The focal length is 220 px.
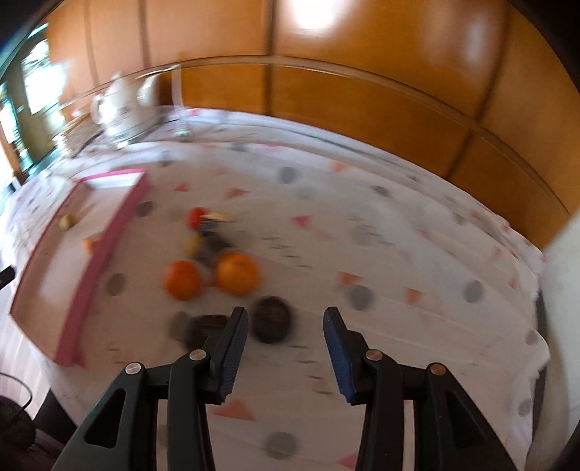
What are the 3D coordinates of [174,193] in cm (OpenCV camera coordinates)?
(-16.4, -8.8, 29.4)

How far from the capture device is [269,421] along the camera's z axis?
0.152 m

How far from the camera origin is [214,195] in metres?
0.298

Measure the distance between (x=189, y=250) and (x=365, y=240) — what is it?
0.213m

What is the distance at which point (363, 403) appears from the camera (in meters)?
0.062

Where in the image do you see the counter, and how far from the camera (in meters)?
(399, 254), 0.264 meters

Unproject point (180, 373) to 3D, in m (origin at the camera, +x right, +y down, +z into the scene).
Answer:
(-0.036, 0.042, 0.063)

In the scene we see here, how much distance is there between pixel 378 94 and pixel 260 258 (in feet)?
1.105

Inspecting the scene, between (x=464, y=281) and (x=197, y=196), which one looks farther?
(x=197, y=196)

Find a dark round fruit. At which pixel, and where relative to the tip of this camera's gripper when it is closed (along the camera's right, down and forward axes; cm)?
[272, 323], offset (-1.2, 2.5, 5.8)

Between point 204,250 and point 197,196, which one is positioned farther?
point 197,196

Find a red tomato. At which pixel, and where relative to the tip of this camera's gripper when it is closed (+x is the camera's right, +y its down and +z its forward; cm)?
(196,216), offset (-10.6, -7.9, 11.7)

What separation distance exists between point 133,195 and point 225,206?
14.1 centimetres

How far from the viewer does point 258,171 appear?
32.4 centimetres

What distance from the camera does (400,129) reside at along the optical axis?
0.317m

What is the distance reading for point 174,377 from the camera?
61 mm

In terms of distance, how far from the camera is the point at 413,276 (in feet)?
0.805

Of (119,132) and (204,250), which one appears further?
(119,132)

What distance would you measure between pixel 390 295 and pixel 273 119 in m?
0.379

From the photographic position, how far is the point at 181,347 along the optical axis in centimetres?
18.2
